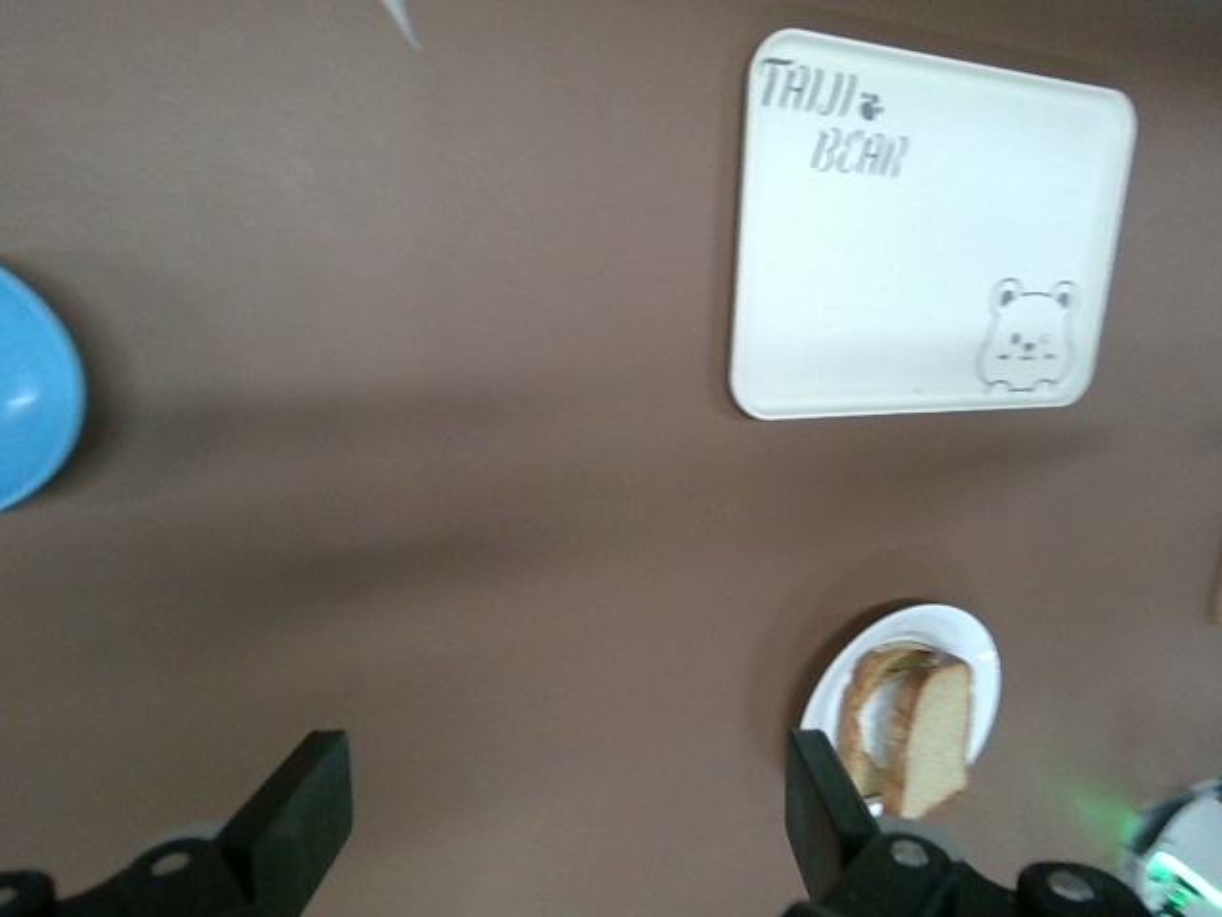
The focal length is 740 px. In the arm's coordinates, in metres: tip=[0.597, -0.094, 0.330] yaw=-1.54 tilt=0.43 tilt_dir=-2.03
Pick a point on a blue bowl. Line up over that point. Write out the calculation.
Blue bowl: at (41, 363)
Where the gripper would land: (401, 432)
Offset right in the picture ≈ -0.173 m
Offset up in the picture ≈ 0.058 m
Picture right, in the arm's axes = (cos(yaw), sin(yaw)) = (cos(-1.54), sin(-1.54)) = (0.031, -1.000)
Picture up, in the arm's axes = (-sin(yaw), cos(yaw)) = (1.000, 0.031)
Move = offset right * picture right + offset up * picture up = -0.173 * (0.031, -1.000) + 0.058 * (1.000, 0.031) = (0.053, 0.175) m
Target = tip + move = (0.597, -0.094) + (0.053, 0.175) = (0.650, 0.081) m
Length of the move = sqrt(0.053^2 + 0.175^2) = 0.183 m
Already lined up (within 0.02 m)? 0.183 >= 0.02, so no
